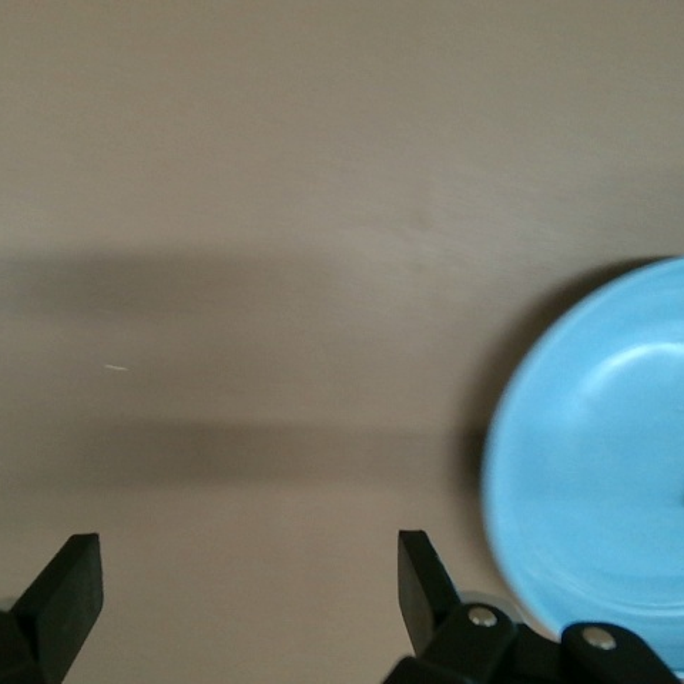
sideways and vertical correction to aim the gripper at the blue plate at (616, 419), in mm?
right 169, then up 12
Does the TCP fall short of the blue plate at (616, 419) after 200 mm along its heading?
no
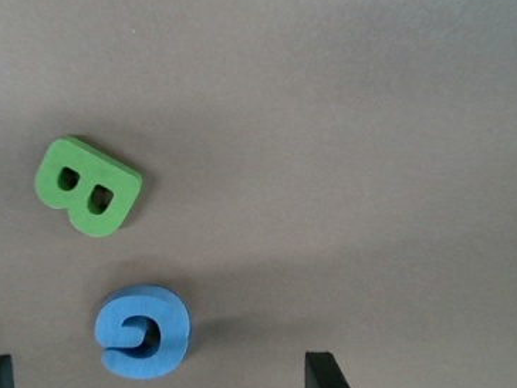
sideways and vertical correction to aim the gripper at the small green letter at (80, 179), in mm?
left 25, then up 54
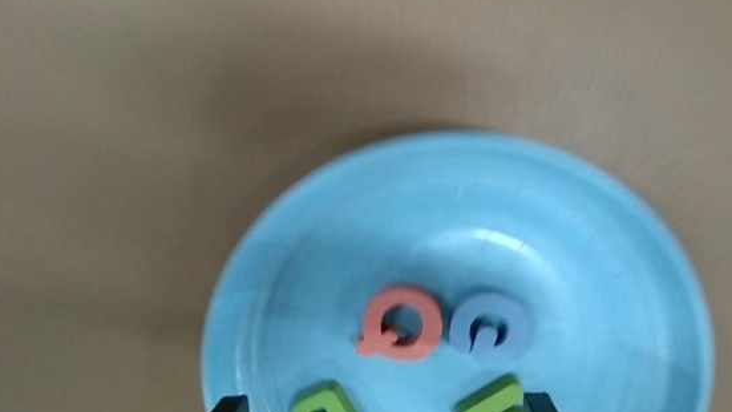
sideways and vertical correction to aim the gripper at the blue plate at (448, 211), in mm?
right 22, then up 58
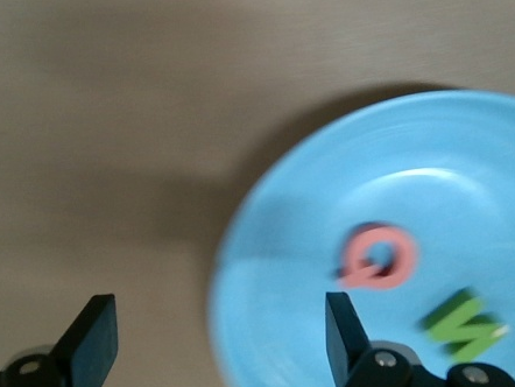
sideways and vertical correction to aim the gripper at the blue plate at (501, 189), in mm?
right 127, then up 34
